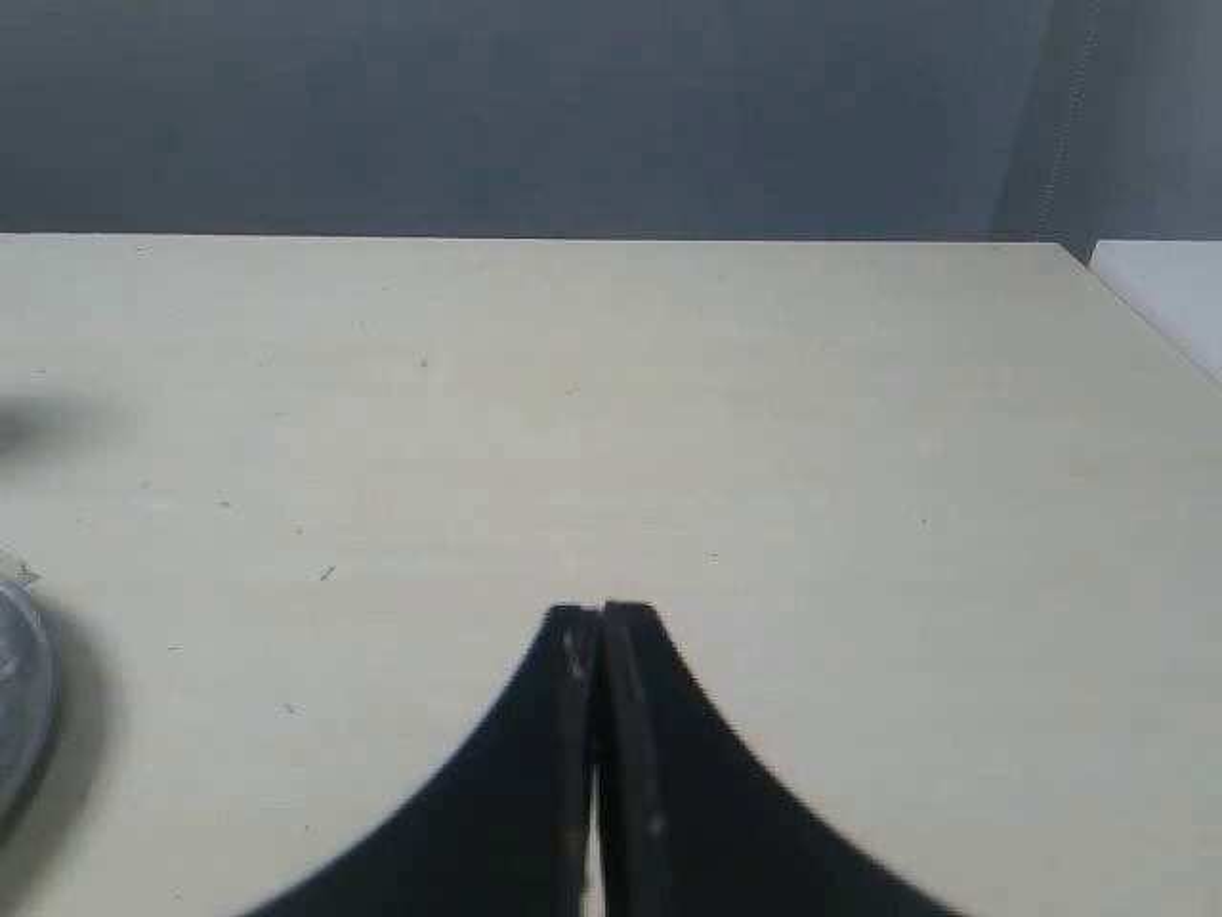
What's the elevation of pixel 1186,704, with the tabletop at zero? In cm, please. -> 0.0 cm
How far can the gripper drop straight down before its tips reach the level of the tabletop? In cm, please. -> 17.6 cm
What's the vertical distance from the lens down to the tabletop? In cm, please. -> 26.9 cm
